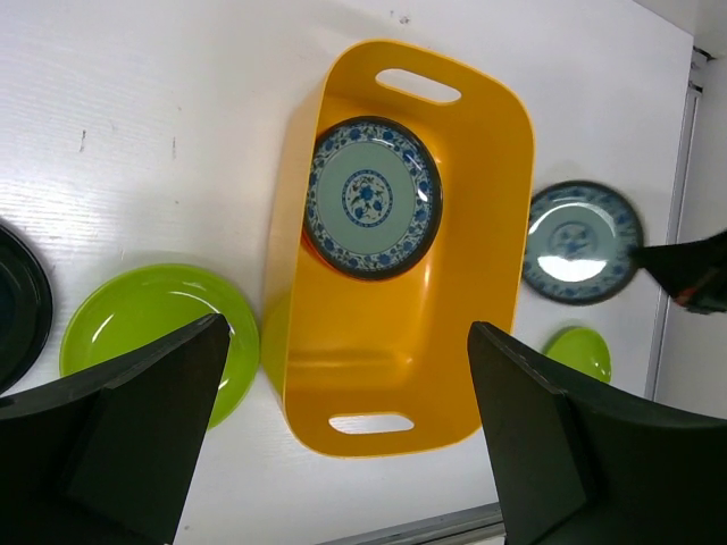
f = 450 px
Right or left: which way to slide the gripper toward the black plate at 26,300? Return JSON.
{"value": "left"}
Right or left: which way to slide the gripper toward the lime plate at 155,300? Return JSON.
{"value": "left"}
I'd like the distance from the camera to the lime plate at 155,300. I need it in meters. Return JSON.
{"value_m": 0.363}
